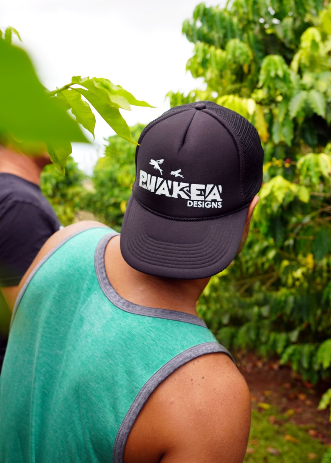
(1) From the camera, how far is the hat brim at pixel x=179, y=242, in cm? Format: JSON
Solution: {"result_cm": 85.7}
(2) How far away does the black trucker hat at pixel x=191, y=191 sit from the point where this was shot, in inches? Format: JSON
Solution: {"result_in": 33.6}
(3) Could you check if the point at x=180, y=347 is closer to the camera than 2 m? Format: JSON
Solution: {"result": true}
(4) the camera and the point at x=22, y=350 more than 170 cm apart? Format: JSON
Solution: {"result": false}
